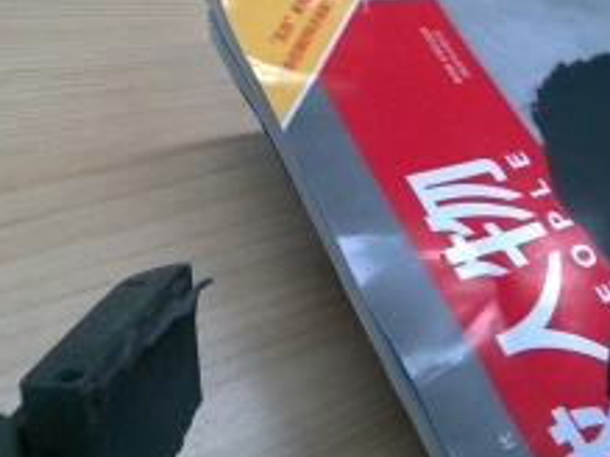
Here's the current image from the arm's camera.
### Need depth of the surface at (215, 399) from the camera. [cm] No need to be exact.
roughly 15 cm

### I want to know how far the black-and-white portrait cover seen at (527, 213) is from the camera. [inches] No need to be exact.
roughly 6 in

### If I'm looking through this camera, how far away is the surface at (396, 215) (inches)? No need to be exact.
roughly 5 in

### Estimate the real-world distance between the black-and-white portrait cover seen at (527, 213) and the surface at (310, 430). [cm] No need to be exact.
roughly 8 cm

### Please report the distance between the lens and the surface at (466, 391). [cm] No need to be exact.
roughly 11 cm

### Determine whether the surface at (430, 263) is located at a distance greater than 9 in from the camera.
no

